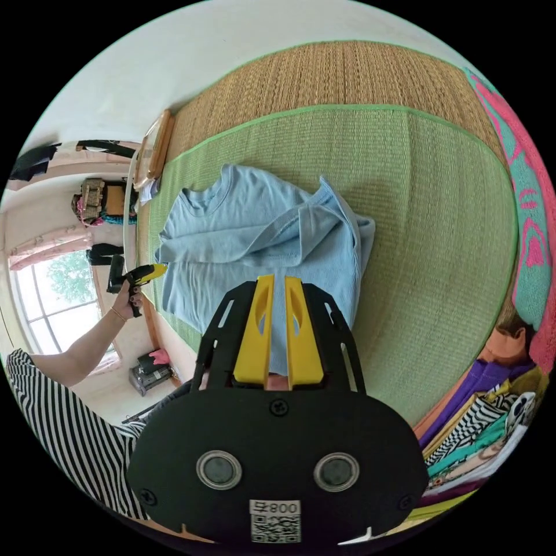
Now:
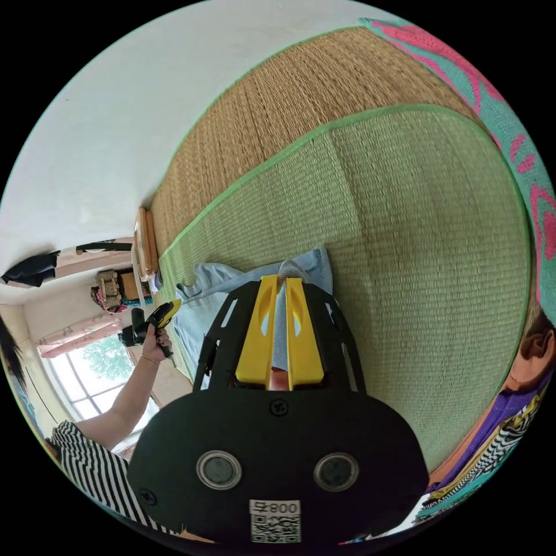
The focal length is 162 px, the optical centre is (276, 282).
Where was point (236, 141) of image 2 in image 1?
[320, 79]
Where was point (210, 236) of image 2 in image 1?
[253, 143]
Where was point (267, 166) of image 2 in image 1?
[346, 108]
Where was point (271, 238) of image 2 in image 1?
[328, 159]
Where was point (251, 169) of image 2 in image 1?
[328, 103]
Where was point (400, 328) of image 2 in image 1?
[416, 266]
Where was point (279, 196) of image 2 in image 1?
[349, 131]
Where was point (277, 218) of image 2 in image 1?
[340, 146]
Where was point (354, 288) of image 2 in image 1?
[391, 220]
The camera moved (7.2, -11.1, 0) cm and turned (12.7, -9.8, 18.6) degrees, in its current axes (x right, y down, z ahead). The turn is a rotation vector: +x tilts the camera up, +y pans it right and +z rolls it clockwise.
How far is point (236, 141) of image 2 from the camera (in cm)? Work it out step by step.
Match in image 1: (320, 79)
Lens distortion: too large to triangulate
Depth by eye ≈ 24.4 cm
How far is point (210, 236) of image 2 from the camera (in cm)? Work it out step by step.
Match in image 1: (253, 143)
Lens distortion: too large to triangulate
Depth by eye ≈ 35.5 cm
